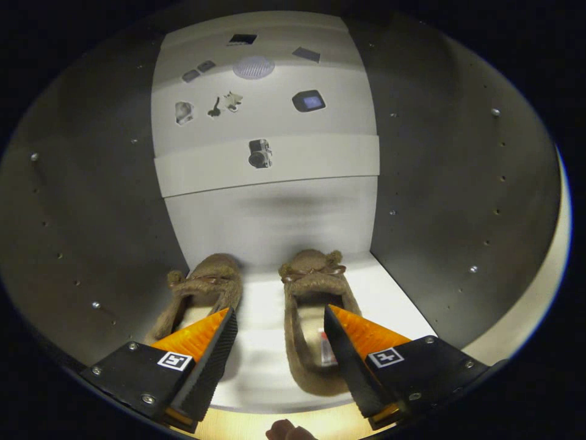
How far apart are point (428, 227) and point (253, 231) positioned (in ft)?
0.809

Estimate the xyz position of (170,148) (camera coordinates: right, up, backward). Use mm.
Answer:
(-176, 124, -235)

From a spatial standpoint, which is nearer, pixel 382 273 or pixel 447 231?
pixel 447 231

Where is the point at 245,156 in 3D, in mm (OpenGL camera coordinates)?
(-64, 101, -258)

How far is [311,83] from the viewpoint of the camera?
0.744 feet

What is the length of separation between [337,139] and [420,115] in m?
0.131

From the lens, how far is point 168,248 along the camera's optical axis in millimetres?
262

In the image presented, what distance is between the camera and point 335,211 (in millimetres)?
308

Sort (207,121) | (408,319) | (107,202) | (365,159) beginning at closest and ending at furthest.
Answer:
(107,202), (408,319), (207,121), (365,159)

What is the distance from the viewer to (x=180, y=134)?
230 millimetres

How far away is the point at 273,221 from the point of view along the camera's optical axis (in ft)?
0.991

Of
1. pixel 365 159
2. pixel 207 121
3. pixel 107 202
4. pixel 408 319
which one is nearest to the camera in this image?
pixel 107 202

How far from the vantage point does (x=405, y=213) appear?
240 mm

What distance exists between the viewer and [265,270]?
0.331 metres

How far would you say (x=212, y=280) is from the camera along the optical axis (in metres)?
0.197

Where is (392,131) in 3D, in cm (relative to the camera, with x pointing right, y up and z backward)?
(13.9, 14.1, -22.6)

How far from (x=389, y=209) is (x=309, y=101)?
0.707ft

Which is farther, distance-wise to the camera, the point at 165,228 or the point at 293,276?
the point at 165,228

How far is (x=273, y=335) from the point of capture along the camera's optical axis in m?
0.199

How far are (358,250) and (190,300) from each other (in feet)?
0.940

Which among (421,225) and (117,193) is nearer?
(117,193)

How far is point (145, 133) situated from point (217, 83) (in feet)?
0.438

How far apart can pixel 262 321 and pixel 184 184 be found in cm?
24.4
